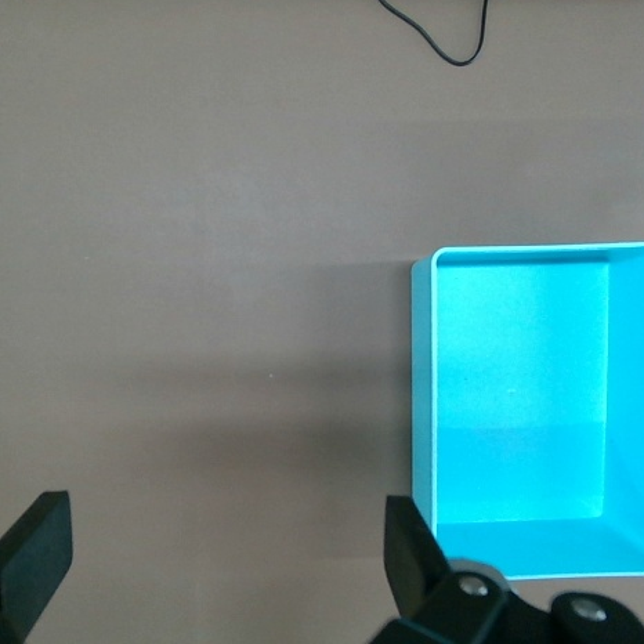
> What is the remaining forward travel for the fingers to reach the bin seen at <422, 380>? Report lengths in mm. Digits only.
375
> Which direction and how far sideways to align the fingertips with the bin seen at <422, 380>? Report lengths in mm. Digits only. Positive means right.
171
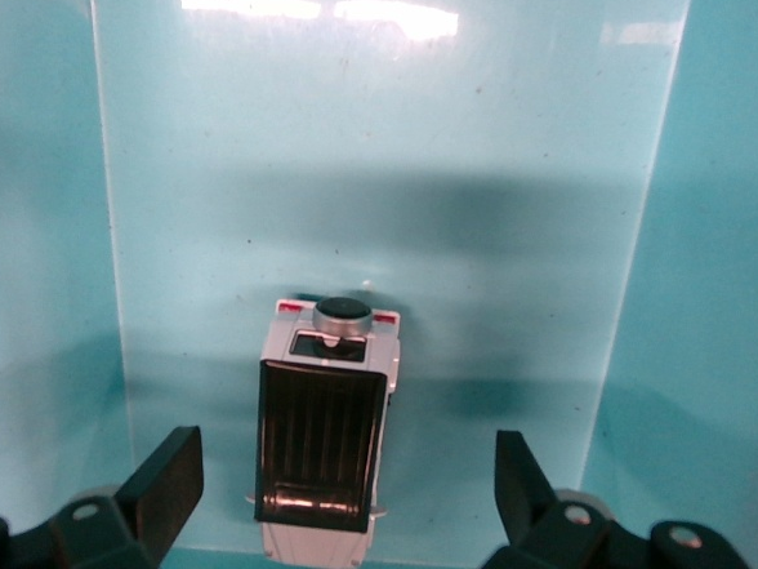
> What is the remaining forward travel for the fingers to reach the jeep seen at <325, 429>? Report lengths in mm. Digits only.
9
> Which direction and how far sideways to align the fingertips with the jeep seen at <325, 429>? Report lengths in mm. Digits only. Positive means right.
-10
